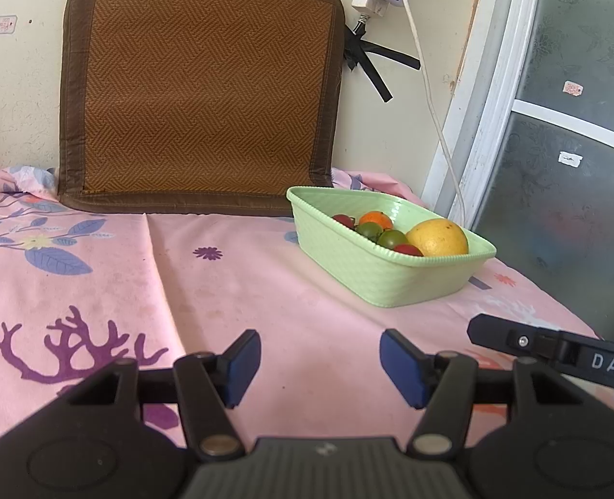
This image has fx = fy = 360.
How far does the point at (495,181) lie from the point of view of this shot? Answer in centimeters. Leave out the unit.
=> 57.4
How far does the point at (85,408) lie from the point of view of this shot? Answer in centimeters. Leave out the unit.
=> 6.3
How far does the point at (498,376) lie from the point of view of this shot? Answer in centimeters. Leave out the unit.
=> 8.7
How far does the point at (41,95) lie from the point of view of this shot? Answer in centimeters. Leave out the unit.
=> 33.3
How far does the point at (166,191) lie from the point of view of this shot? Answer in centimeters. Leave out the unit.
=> 40.0
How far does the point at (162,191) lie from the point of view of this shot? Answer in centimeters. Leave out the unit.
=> 39.8
